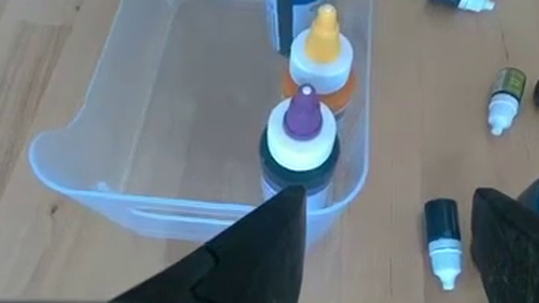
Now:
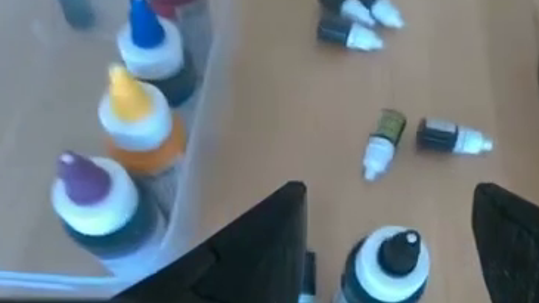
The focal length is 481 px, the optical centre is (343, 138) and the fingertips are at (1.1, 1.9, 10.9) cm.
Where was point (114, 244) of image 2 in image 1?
[309, 181]
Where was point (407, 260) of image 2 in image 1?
out of view
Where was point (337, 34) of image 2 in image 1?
out of view
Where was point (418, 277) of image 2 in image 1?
out of view
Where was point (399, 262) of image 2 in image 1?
out of view
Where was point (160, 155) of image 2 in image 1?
[338, 99]
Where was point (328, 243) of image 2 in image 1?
[462, 193]
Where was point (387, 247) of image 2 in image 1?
out of view
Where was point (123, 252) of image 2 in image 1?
[313, 190]
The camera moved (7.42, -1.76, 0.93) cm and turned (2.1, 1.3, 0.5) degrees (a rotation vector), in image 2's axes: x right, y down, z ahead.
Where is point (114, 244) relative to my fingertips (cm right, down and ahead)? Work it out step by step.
Same point in image 1: (309, 181)
Lens distortion: small
Without the rotation = (309, 181) rotated by (-2.1, -1.3, -0.5) degrees = (298, 199)
Disparity in x = 298 - 114 = 184 px
Pixels from centre = 298 - 343 = -45 px
Depth = (focal length · move right - pixels from centre · move ahead) / disparity = (481 · 7.42 - (-45) · 0.93) / 184 = (3569.02 - (-41.85)) / 184 = 3610.87 / 184 = 19.6 cm
Right of the camera = (x - centre x) · depth / focal length = (114 - 343) · 19.6 / 481 = -9.3 cm
Down from the camera = (y - centre y) · depth / focal length = (244 - 138) · 19.6 / 481 = 4.3 cm
Offset = (right, down, depth) - fingertips = (-9.3, 4.3, 19.6) - (1.1, 1.9, 10.9) = (-10.4, 2.4, 8.7) cm
Is that point where the fingertips would close? no
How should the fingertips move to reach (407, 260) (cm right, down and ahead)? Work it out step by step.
Same point in image 1: out of view, so can't triangulate
Depth by eye ≈ 17.5 cm
Right of the camera = (x - centre x) · depth / focal length = (407 - 343) · 17.5 / 481 = 2.3 cm
Down from the camera = (y - centre y) · depth / focal length = (260 - 138) · 17.5 / 481 = 4.4 cm
Offset = (right, down, depth) - fingertips = (2.3, 4.4, 17.5) - (1.1, 1.9, 10.9) = (1.2, 2.5, 6.6) cm
Is that point where the fingertips would close? no
